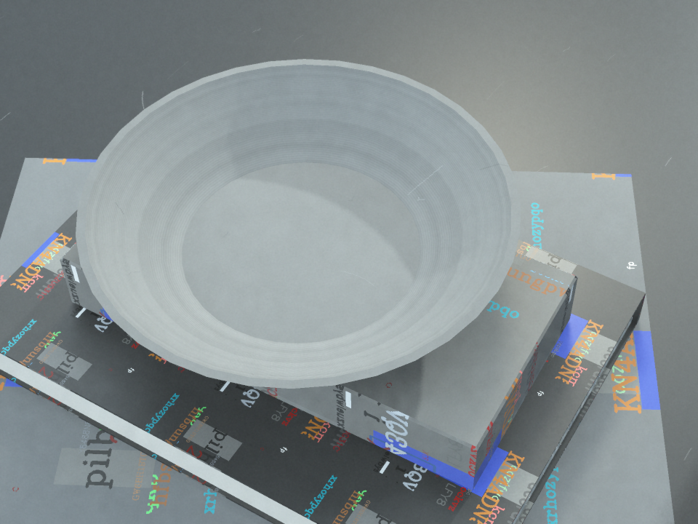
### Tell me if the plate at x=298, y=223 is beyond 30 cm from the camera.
yes

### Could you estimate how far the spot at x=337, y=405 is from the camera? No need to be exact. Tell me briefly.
41 cm.

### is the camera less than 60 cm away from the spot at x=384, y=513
yes

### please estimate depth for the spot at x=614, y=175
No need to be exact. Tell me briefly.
The spot at x=614, y=175 sits about 52 cm away.

